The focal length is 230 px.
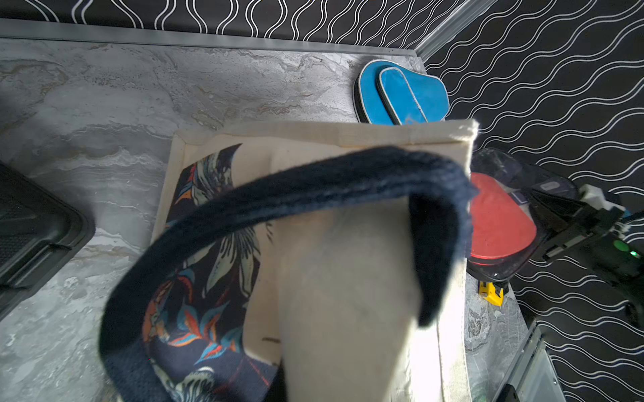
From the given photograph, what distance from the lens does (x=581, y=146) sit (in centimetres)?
44.4

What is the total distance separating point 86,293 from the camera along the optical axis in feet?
0.69

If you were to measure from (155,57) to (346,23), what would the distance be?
0.34 m

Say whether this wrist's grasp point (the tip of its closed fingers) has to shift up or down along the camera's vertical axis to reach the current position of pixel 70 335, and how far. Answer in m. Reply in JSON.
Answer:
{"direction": "down", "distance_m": 0.069}

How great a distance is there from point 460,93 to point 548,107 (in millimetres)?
187

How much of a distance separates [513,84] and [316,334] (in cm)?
68.3

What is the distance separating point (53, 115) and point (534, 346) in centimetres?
95.9

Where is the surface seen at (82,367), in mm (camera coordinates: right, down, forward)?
(-208, 146, 199)

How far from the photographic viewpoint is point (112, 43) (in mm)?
268

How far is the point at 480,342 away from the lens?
0.46 metres

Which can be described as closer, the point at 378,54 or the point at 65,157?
the point at 65,157

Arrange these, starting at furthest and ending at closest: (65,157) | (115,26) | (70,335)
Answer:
(115,26) → (65,157) → (70,335)

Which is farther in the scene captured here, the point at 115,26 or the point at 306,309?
the point at 115,26

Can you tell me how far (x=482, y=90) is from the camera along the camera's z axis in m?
0.56

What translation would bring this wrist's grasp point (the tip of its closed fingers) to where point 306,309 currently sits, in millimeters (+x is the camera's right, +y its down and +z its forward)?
(-4, -17, -26)

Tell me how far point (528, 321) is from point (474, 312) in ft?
0.80

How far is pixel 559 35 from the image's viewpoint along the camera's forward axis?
43.2 cm

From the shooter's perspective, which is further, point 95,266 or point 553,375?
point 553,375

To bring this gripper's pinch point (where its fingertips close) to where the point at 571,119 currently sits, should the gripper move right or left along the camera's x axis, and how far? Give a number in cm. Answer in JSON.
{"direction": "right", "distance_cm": 50.5}

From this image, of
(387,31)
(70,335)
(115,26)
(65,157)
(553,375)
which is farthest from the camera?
(553,375)

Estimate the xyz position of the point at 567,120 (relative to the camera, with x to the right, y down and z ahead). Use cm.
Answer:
(50.4, -13.6, 45.2)

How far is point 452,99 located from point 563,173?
0.953 feet

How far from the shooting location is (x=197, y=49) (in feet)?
1.03

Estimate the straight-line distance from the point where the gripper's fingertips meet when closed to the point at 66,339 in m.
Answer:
0.26

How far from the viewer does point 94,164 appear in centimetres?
23.3

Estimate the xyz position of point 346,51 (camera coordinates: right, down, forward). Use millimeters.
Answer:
(62, -283, 483)

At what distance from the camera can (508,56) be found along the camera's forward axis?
50.3cm
